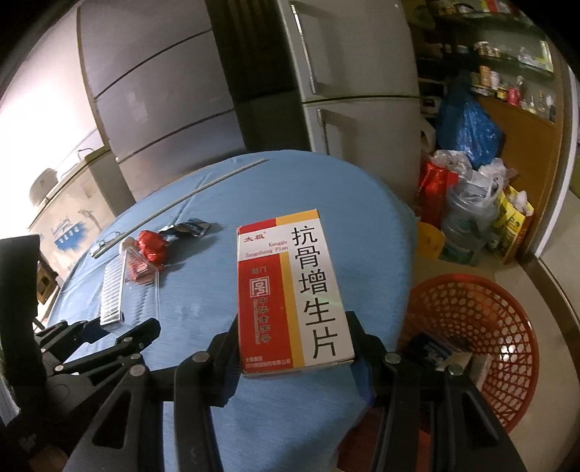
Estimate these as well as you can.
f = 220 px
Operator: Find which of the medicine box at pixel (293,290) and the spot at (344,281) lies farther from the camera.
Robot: spot at (344,281)
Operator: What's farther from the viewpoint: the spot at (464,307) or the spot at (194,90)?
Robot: spot at (194,90)
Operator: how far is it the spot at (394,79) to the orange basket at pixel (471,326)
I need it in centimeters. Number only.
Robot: 91.7
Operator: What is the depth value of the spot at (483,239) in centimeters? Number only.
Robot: 74.3
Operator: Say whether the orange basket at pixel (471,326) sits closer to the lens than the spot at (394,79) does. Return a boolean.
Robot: true
